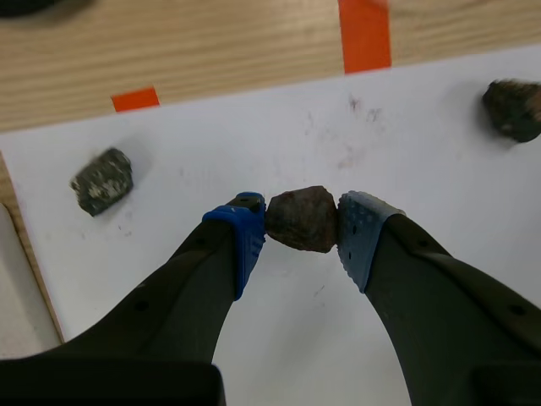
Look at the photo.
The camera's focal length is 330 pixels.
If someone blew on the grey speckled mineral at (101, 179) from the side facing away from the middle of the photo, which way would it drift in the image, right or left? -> right
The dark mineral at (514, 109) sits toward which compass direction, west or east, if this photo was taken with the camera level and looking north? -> east
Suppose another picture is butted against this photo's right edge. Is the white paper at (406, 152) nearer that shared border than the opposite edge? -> yes
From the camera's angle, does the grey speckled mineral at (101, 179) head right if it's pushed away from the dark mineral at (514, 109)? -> no
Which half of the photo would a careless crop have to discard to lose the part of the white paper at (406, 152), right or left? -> right
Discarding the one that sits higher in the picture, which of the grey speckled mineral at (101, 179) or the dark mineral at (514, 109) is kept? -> the grey speckled mineral
